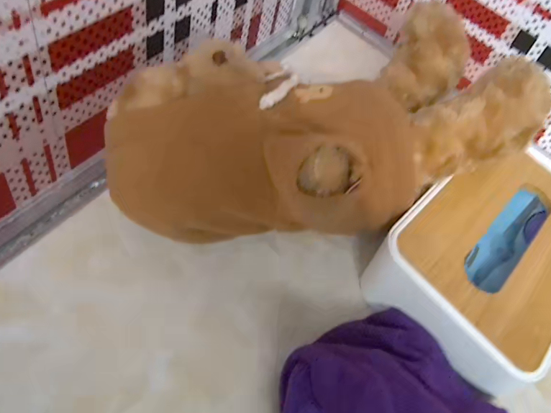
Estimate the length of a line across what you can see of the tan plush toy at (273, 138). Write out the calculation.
Physical span ~ 30.2 cm
Opposite edges: (107, 168), (549, 89)
Span in the image = sqrt((549 - 107)**2 + (168 - 89)**2) = 449 px
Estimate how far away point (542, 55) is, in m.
0.51
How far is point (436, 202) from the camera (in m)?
0.35
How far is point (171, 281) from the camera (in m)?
0.32
